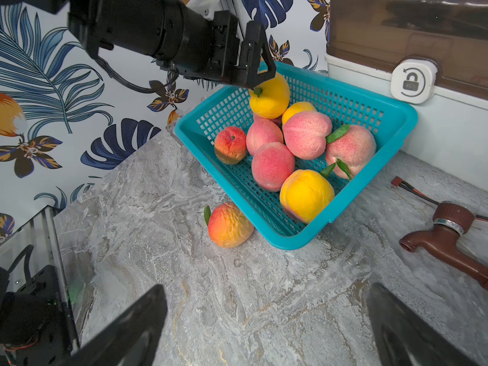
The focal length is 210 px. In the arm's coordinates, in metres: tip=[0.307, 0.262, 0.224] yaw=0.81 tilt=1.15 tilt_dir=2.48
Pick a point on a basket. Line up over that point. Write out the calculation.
Basket: at (301, 241)
Going straight down, the gripper lands at: (307, 334)
Gap right in the picture ~ 0.009 m (measured in the arm's xy plane; from this camera angle, the point appears left of the landing spot)
Gap up in the picture ~ 0.069 m
Picture right, in the arm's axes = (cos(yaw), sin(yaw)) = (cos(0.81), sin(0.81)) = (0.689, 0.724)
Picture up, in the arm's axes = (-sin(yaw), cos(yaw)) = (-0.724, 0.689)
Move = gap right * picture right + gap up * picture up = 0.009 * (0.689, 0.724) + 0.069 * (-0.724, 0.689) = (-0.044, 0.054) m
Goal = tip + move = (0.307, 0.262) + (-0.044, 0.054) = (0.263, 0.316) m
Distance to move = sqrt((-0.044)**2 + 0.054**2) = 0.070 m
Already lined up (within 0.02 m)? 0.070 >= 0.02, so no
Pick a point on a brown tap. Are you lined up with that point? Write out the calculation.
Brown tap: at (444, 241)
Going straight down, the gripper lands at: (307, 334)
Gap right in the picture ~ 0.182 m
Gap up in the picture ~ 0.086 m
Picture right, in the arm's axes = (cos(yaw), sin(yaw)) = (cos(0.81), sin(0.81)) = (0.689, 0.724)
Picture up, in the arm's axes = (-sin(yaw), cos(yaw)) = (-0.724, 0.689)
Move = gap right * picture right + gap up * picture up = 0.182 * (0.689, 0.724) + 0.086 * (-0.724, 0.689) = (0.063, 0.191) m
Goal = tip + move = (0.307, 0.262) + (0.063, 0.191) = (0.370, 0.453) m
Distance to move = sqrt(0.063**2 + 0.191**2) = 0.201 m
Lined up (within 0.02 m)? 0.201 >= 0.02, so no
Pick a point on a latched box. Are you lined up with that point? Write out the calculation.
Latched box: at (460, 142)
Going straight down, the gripper lands at: (307, 334)
Gap right in the picture ~ 0.229 m
Gap up in the picture ~ 0.189 m
Picture right, in the arm's axes = (cos(yaw), sin(yaw)) = (cos(0.81), sin(0.81)) = (0.689, 0.724)
Picture up, in the arm's axes = (-sin(yaw), cos(yaw)) = (-0.724, 0.689)
Move = gap right * picture right + gap up * picture up = 0.229 * (0.689, 0.724) + 0.189 * (-0.724, 0.689) = (0.021, 0.296) m
Goal = tip + move = (0.307, 0.262) + (0.021, 0.296) = (0.328, 0.558) m
Distance to move = sqrt(0.021**2 + 0.296**2) = 0.297 m
Lined up (within 0.02 m)? 0.297 >= 0.02, so no
